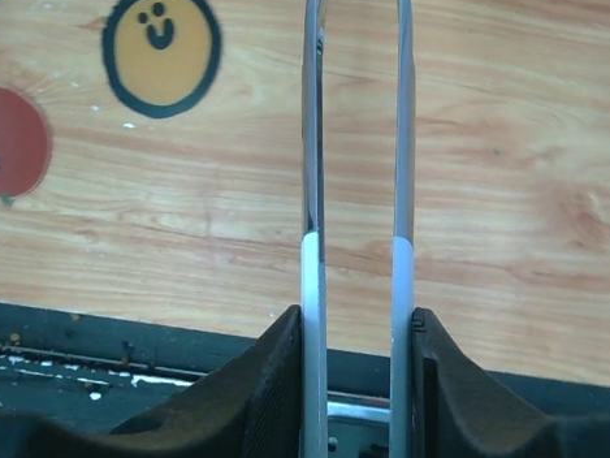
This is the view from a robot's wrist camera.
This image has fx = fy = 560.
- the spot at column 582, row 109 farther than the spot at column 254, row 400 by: 26.9 cm.
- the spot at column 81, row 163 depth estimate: 41.8 cm.
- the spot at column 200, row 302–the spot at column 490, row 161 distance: 22.5 cm.
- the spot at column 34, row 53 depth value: 41.8 cm.
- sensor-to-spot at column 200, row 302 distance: 41.0 cm.
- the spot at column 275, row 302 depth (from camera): 40.0 cm.
